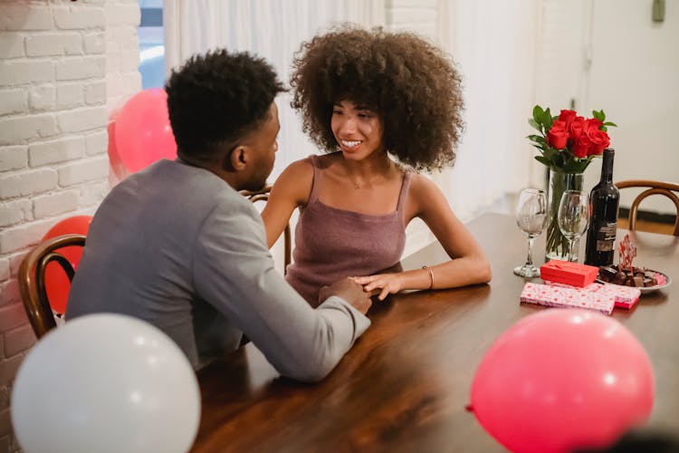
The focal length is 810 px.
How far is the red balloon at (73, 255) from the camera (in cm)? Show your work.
Opposite edges: (85, 214), (56, 313)
Real span: about 27.6 cm
Span in the image = sqrt((85 - 56)^2 + (313 - 214)^2) = 103 px
Depth = focal length * real span / span in the image = 810 * 27.6 / 103 = 217.0 cm
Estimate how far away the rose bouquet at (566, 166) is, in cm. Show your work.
Opposite edges: (571, 108), (559, 257)
Real span: about 37.4 cm
Span in the image = sqrt((571 - 559)^2 + (257 - 108)^2) = 149 px
Depth = focal length * real span / span in the image = 810 * 37.4 / 149 = 203.3 cm
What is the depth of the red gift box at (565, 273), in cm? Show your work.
Opposite edges: (539, 268), (596, 278)
Real span: about 13.4 cm
Span in the image = sqrt((596 - 539)^2 + (278 - 268)^2) = 58 px
Depth = focal length * real span / span in the image = 810 * 13.4 / 58 = 187.1 cm
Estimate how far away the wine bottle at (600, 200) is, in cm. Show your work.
Opposite edges: (609, 147), (598, 267)
Real span: about 29.4 cm
Span in the image = sqrt((609 - 598)^2 + (267 - 147)^2) = 121 px
Depth = focal length * real span / span in the image = 810 * 29.4 / 121 = 196.8 cm
